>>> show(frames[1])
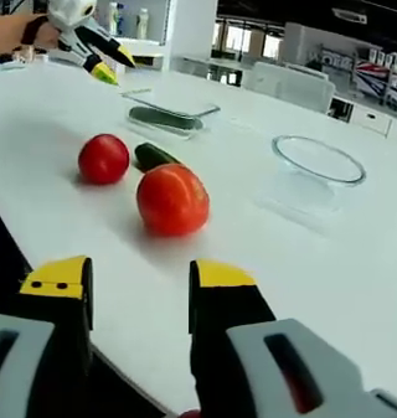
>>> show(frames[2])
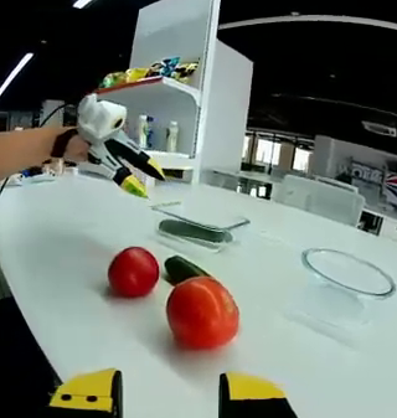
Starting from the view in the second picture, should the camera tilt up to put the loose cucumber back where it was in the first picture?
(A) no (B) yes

(A) no

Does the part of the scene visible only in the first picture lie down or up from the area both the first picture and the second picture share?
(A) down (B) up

(A) down

